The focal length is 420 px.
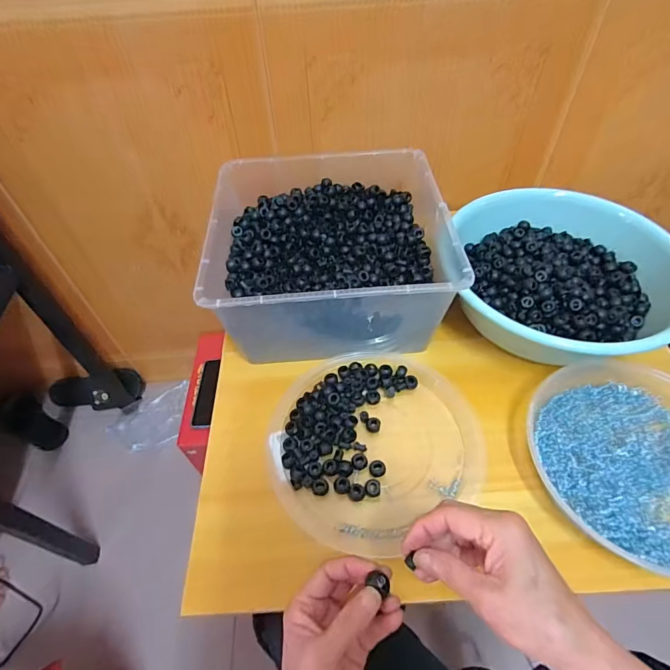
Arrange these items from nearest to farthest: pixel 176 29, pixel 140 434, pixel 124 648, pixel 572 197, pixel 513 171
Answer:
1. pixel 176 29
2. pixel 572 197
3. pixel 513 171
4. pixel 124 648
5. pixel 140 434

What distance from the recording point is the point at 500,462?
470 mm

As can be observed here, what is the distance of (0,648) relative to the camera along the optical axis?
30.45 inches

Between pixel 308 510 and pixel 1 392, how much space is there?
1.03 metres

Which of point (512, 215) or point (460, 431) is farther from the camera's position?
point (512, 215)

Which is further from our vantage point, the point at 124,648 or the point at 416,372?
the point at 124,648

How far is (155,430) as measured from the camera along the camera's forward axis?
1013 millimetres

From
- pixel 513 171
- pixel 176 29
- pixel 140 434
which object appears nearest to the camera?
pixel 176 29

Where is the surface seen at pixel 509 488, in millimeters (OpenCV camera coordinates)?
(189, 166, 450)

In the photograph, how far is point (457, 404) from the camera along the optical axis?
50.1 centimetres

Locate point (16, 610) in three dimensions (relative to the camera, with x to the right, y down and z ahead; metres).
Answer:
(-0.640, 0.554, 0.834)

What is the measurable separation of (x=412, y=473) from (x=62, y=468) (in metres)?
0.91

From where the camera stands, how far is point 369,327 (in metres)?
0.57

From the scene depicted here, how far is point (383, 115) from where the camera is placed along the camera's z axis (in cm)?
62.9

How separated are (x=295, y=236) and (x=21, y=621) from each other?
92.5cm

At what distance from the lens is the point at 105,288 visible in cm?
86.9

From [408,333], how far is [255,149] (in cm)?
37.5

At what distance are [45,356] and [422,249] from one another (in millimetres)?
960

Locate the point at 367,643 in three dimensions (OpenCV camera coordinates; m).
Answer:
(0.024, 0.230, 0.309)

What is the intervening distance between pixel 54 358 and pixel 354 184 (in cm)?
87.2

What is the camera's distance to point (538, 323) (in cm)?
51.1

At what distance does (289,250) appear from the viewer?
588 mm

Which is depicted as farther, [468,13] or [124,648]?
[124,648]
